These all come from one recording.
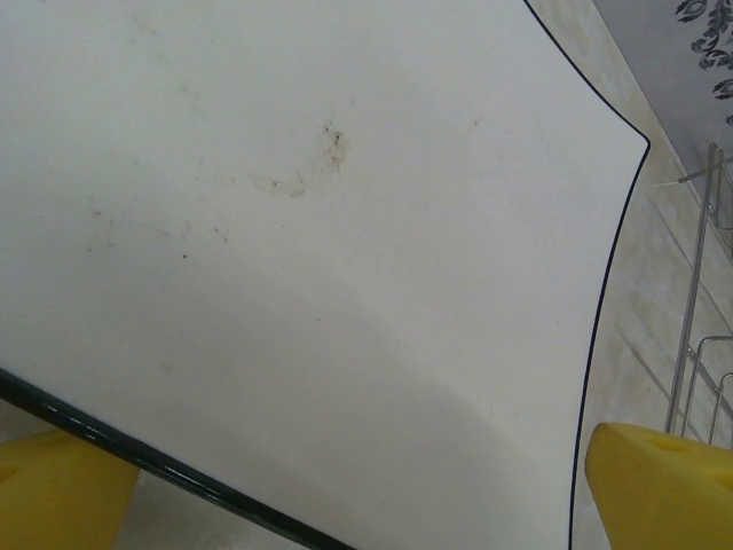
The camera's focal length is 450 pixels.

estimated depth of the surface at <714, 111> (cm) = 30.4
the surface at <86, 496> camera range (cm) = 7.9
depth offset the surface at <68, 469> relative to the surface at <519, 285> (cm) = -12.3
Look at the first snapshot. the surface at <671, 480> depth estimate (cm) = 7.0
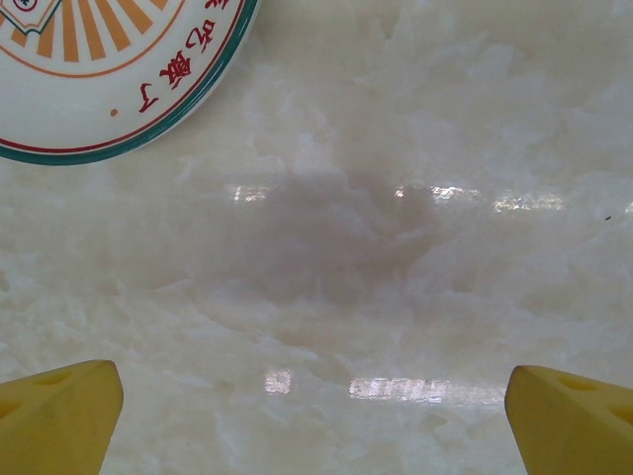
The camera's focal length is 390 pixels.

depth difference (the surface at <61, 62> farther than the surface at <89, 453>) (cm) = 10.0
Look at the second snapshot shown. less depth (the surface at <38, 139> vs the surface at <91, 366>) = surface at <91, 366>
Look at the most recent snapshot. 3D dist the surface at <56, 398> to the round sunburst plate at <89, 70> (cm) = 16.5
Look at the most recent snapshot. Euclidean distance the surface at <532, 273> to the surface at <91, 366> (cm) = 19.2
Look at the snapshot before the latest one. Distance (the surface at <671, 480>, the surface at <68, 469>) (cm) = 9.8
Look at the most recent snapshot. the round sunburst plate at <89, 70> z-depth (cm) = 18.2
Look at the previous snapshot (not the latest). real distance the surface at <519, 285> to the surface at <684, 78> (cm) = 22.6
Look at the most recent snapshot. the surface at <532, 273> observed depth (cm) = 19.2
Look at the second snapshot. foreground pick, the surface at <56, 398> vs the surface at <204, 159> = surface at <56, 398>
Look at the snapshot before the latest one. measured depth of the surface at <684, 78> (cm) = 29.9
